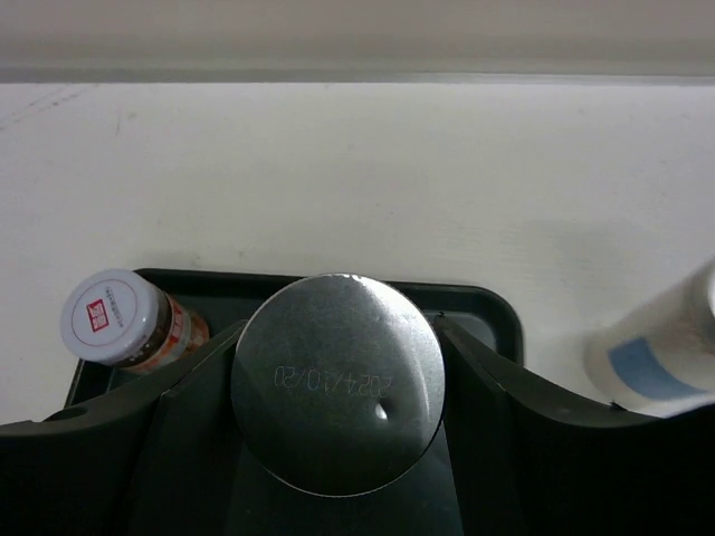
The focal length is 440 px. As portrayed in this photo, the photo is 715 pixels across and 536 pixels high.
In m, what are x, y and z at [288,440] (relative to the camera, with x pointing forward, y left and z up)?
(0.108, 0.017, -0.042)

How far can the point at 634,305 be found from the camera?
1.109 feet

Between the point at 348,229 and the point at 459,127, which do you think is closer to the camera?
the point at 348,229

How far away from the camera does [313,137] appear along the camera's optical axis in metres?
0.431

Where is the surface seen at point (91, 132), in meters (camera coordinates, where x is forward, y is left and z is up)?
(0.467, 0.288, 0.150)

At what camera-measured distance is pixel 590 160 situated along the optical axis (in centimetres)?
39.0

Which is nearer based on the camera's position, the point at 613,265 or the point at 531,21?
the point at 613,265

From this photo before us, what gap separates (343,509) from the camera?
1.006 ft

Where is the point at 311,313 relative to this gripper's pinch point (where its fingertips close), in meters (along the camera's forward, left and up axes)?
(-0.031, 0.008, 0.008)

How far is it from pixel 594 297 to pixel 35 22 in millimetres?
601

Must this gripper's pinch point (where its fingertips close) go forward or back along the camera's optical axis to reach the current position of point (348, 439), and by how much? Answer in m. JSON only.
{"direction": "back", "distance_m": 0.042}

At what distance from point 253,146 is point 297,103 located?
0.066 meters

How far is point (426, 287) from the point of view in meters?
0.336

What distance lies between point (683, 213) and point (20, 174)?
63.5cm

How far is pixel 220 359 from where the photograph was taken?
111 millimetres

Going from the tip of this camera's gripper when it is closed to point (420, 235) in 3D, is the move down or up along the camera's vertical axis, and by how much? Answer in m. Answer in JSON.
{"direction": "up", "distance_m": 0.051}

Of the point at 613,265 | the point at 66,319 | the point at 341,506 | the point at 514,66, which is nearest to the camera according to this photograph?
the point at 66,319

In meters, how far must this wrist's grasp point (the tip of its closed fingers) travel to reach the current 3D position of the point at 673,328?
0.179

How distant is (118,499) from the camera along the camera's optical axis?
66mm

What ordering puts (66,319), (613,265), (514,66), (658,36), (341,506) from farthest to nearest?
(514,66) > (658,36) > (613,265) > (341,506) > (66,319)

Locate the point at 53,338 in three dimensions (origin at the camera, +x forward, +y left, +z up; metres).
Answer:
(0.380, 0.268, -0.059)

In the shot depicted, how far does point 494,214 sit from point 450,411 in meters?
0.286

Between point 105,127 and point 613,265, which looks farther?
point 105,127

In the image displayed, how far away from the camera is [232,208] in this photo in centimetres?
41.0

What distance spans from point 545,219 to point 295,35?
0.969ft

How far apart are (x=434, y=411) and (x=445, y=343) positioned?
0.023m

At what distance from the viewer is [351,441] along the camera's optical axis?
107 millimetres
